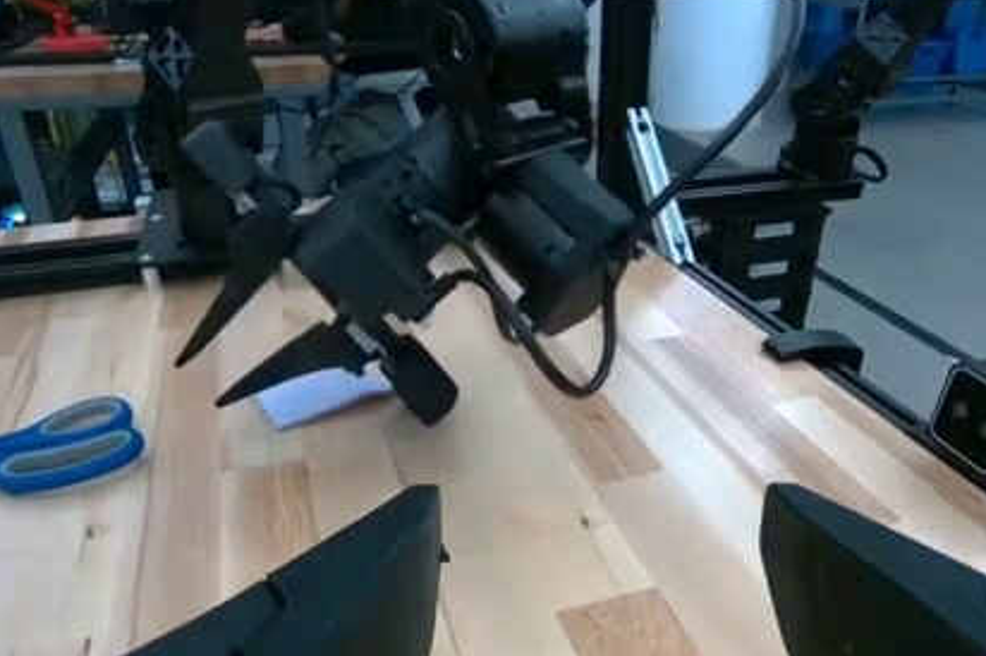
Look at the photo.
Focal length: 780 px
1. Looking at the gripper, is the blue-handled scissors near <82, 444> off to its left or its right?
Left for the blue-handled scissors near <82, 444>.
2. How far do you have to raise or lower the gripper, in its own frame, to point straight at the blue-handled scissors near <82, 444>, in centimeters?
Move 11 centimeters down.
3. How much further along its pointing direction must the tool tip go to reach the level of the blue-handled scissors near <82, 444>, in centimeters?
Close to 27 centimeters.
